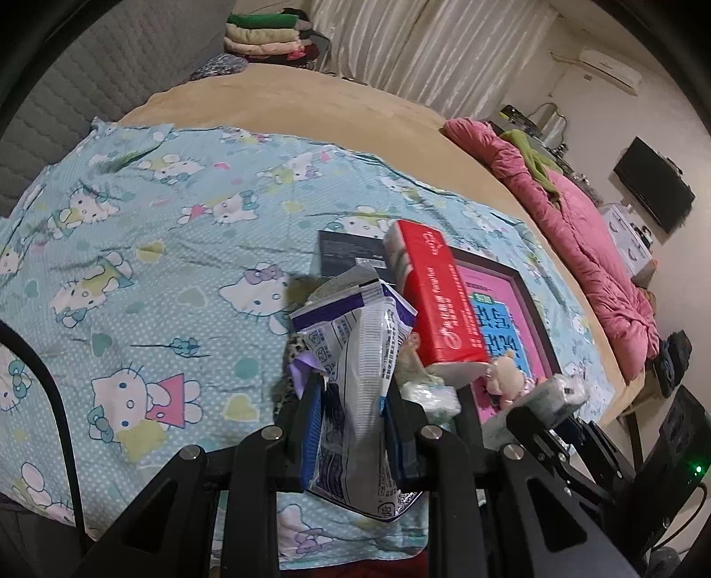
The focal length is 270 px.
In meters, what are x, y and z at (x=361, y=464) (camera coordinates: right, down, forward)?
(0.003, 0.060, 0.094)

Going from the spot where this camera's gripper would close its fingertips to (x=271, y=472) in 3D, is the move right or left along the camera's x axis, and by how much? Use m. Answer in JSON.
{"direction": "left", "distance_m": 0.022}

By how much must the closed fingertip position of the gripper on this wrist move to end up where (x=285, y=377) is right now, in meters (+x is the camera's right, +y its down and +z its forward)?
(-0.062, 0.026, 0.111)

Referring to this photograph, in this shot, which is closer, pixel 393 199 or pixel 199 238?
pixel 199 238

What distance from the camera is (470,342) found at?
0.733 ft

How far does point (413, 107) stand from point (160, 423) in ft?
5.720

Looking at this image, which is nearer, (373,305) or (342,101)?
(373,305)

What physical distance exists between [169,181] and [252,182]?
141mm

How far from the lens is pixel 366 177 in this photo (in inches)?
19.94

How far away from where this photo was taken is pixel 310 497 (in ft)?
0.605

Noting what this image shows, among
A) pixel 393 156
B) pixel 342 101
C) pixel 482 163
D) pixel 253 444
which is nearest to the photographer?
pixel 253 444

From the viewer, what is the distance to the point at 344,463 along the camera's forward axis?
0.097 m

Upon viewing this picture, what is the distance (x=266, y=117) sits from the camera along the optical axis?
21.23 inches

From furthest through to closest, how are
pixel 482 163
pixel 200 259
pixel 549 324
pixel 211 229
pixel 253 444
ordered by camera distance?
1. pixel 482 163
2. pixel 549 324
3. pixel 211 229
4. pixel 200 259
5. pixel 253 444

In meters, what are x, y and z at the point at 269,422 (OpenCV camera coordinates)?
(-0.073, 0.096, 0.214)

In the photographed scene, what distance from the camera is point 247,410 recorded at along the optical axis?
0.694ft

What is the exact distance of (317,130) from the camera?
56.5cm

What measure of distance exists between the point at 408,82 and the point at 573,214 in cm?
229.5

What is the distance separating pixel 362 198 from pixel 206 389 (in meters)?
0.393

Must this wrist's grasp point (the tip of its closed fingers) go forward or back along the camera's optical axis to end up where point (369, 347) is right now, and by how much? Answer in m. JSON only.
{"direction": "back", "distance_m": 0.023}

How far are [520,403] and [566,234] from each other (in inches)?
35.08

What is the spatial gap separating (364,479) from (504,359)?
10.19 inches

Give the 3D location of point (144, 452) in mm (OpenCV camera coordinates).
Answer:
(-169, 115, 149)

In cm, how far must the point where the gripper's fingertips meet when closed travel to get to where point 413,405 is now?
4.1

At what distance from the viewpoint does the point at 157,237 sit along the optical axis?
265mm

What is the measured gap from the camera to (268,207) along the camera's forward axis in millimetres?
362

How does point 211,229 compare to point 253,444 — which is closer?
point 253,444
